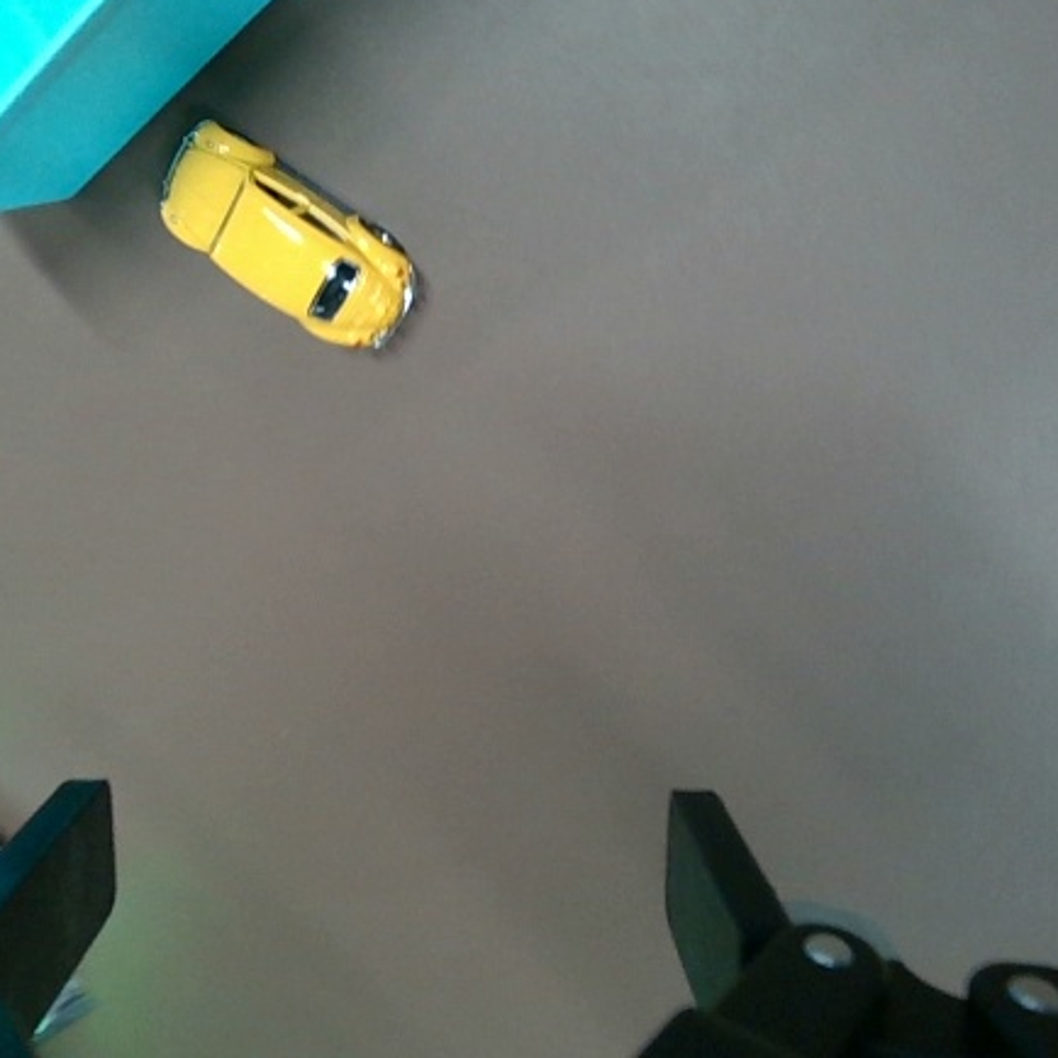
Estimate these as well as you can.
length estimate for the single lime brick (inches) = not visible
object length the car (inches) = 4.3
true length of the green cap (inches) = green cap not found
